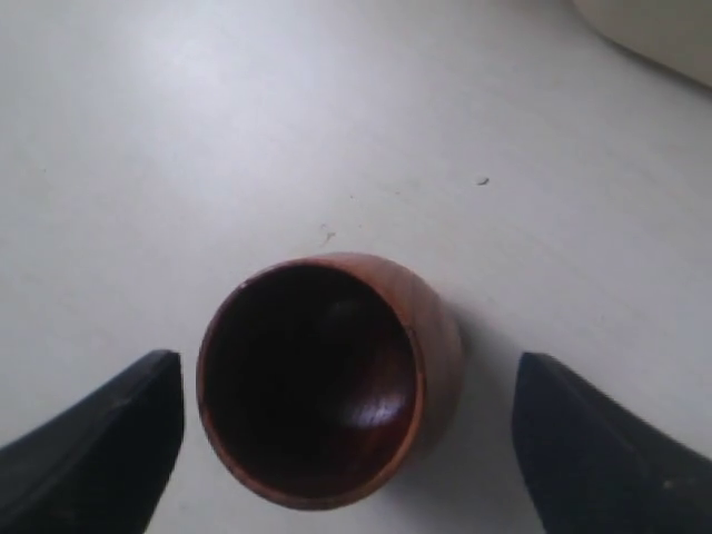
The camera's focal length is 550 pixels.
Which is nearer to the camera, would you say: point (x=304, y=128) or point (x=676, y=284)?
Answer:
Point (x=676, y=284).
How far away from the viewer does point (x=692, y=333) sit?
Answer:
19.0 cm.
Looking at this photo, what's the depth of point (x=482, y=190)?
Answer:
21.7 cm.
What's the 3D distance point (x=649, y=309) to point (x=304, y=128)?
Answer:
15.4 cm.
